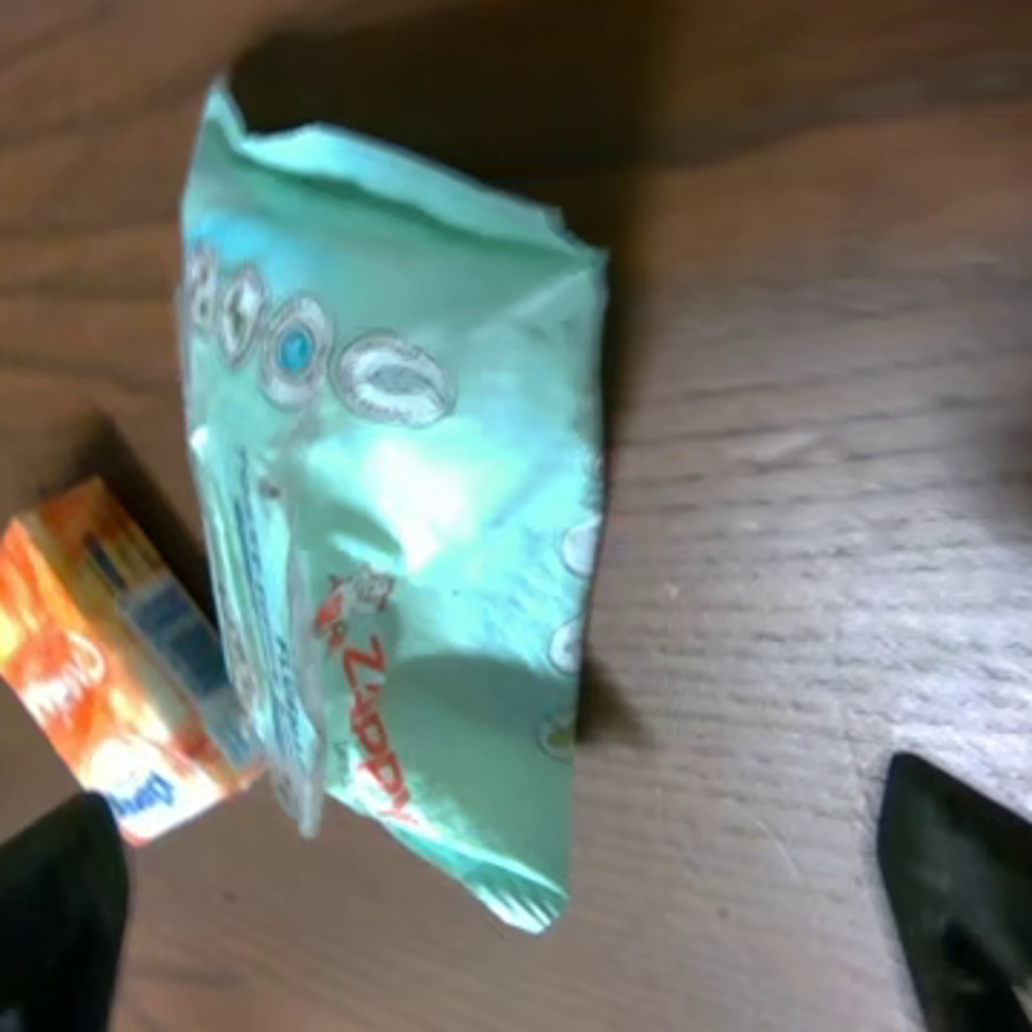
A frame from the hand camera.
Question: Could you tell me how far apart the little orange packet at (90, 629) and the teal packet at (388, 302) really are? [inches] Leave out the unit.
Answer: 4.6

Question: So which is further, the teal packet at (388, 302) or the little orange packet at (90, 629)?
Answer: little orange packet

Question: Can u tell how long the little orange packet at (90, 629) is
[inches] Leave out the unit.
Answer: 2.9

